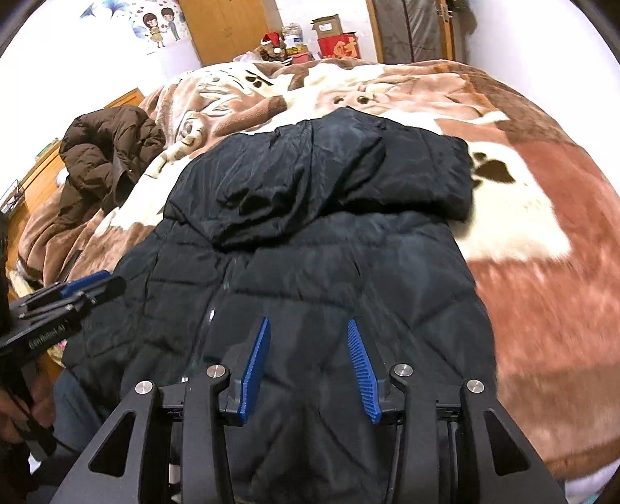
From the viewpoint of this photo, point [129, 236] is 0.458 metres away.
From the viewpoint of this photo, point [329, 352] is 0.179 metres away.
From the viewpoint of this photo, point [379, 452] is 0.114 metres away.
From the viewpoint of this photo, point [423, 229] is 0.248 metres away.
From the viewpoint of this photo, point [328, 95] is 0.648 metres away.
From the viewpoint of this photo, point [270, 50] is 1.596 metres away.
The distance from the camera to point [335, 282] is 0.223 metres.
